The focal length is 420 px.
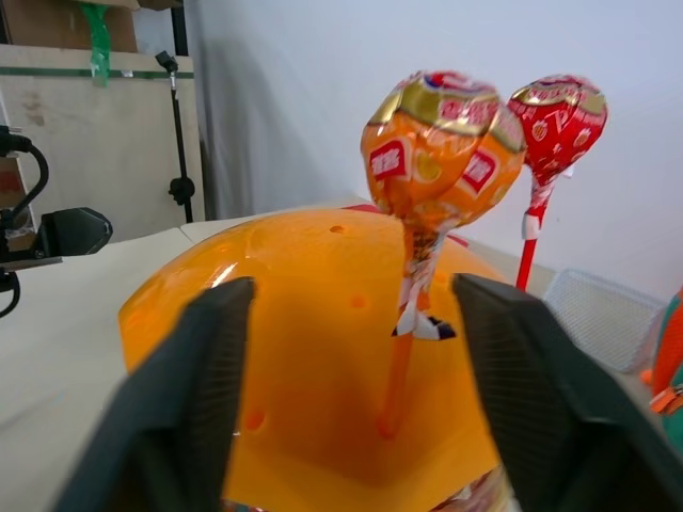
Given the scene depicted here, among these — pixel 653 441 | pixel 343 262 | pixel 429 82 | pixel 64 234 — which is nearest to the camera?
pixel 653 441

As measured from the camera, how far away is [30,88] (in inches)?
41.26

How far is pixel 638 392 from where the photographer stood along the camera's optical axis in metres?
0.389

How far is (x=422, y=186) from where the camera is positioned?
0.091m

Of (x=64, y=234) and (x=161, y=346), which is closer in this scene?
(x=161, y=346)

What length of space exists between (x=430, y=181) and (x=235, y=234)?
0.122 meters

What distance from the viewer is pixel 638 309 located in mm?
434

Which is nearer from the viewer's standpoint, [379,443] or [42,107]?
[379,443]

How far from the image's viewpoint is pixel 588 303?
1.528 ft

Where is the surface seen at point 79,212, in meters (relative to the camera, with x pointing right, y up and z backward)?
(-0.155, 0.026, -0.251)

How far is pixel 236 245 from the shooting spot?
0.182m

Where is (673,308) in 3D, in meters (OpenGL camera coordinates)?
(0.278, -0.043, -0.341)

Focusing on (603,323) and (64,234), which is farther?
(603,323)

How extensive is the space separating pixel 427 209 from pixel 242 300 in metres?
0.046

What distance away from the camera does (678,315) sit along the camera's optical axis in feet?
1.085

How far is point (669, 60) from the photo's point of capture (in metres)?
0.448

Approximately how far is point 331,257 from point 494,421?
97 millimetres

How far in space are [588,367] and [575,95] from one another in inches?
5.03

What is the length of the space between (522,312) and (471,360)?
0.022 m

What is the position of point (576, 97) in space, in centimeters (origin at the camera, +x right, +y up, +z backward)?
(9.0, 5.9, -15.4)

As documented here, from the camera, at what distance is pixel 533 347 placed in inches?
2.70

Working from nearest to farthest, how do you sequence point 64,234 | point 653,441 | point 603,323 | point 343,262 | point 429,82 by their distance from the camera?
1. point 653,441
2. point 429,82
3. point 343,262
4. point 64,234
5. point 603,323
